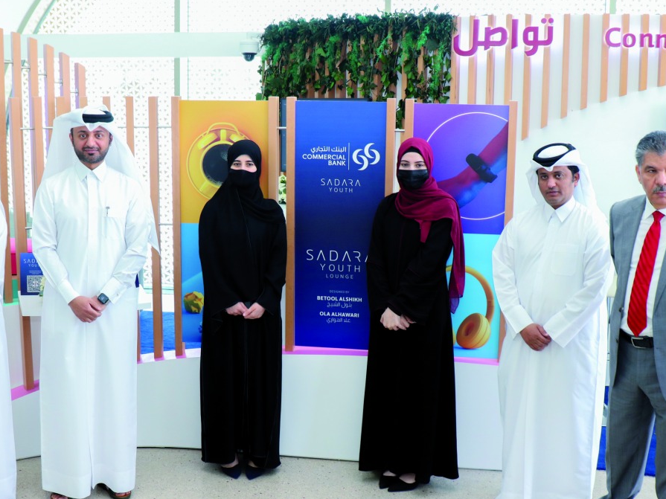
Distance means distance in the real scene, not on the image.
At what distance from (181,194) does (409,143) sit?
52.9 inches

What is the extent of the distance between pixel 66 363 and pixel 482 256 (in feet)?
7.32

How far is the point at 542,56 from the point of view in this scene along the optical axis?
6.68 m

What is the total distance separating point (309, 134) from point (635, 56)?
13.1ft

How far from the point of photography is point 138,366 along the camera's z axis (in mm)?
4173

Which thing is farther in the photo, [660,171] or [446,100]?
[446,100]

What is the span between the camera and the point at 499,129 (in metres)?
3.95

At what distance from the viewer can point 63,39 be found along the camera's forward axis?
27.1ft

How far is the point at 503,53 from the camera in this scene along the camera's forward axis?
22.1 ft

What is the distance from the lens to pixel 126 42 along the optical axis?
8197 mm

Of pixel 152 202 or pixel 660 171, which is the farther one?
pixel 152 202

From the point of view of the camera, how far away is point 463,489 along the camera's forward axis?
3775 millimetres

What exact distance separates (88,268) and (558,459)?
237 cm

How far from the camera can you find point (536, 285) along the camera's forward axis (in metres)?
3.33

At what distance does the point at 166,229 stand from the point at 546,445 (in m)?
7.27

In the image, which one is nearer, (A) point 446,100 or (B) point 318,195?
(B) point 318,195

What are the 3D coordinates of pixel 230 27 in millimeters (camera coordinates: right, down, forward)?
(-1257, -2708, 8871)

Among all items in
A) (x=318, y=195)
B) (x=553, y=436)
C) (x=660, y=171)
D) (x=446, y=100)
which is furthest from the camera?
(x=446, y=100)

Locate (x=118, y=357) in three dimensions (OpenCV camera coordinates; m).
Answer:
(-1.05, 0.53, 3.50)

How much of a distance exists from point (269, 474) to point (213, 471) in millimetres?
307

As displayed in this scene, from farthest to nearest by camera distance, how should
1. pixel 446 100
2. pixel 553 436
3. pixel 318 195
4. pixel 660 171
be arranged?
pixel 446 100 → pixel 318 195 → pixel 553 436 → pixel 660 171

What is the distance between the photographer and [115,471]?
353 centimetres

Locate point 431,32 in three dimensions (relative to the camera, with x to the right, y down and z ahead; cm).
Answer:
(91, -203, 686)
